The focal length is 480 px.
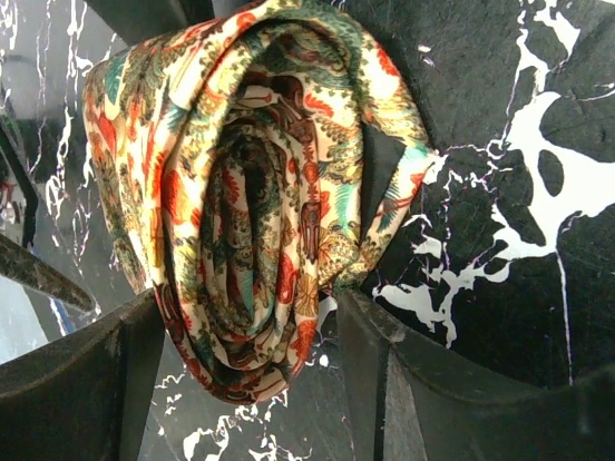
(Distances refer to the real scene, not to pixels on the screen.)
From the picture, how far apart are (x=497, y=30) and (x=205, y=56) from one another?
0.07 metres

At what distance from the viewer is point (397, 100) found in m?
0.12

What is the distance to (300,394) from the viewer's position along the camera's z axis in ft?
0.59

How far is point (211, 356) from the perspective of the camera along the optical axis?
0.13 meters

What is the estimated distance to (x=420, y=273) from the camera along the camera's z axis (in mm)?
135

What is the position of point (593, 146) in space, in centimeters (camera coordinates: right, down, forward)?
(5.8, -1.7, 10.2)

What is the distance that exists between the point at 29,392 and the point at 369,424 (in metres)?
0.07

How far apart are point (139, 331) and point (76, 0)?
216 mm

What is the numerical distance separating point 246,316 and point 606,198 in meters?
0.10

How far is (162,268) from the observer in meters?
0.11

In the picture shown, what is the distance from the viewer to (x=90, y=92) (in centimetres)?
13.7

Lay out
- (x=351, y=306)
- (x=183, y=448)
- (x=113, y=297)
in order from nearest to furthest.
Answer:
(x=351, y=306) → (x=183, y=448) → (x=113, y=297)

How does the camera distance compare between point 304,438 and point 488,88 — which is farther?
point 304,438

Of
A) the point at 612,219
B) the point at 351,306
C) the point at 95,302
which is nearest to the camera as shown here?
the point at 612,219

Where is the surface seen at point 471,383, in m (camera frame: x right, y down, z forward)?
(0.025, 0.023, 0.074)

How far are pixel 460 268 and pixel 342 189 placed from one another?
0.04 meters

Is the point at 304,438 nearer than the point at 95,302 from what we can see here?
Yes

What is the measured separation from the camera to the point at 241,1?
0.17 m

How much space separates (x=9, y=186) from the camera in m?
0.39

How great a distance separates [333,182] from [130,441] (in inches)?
3.31

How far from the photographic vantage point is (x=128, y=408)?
108mm

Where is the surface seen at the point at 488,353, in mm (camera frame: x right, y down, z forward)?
(46, 31, 125)

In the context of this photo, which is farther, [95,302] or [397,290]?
[95,302]
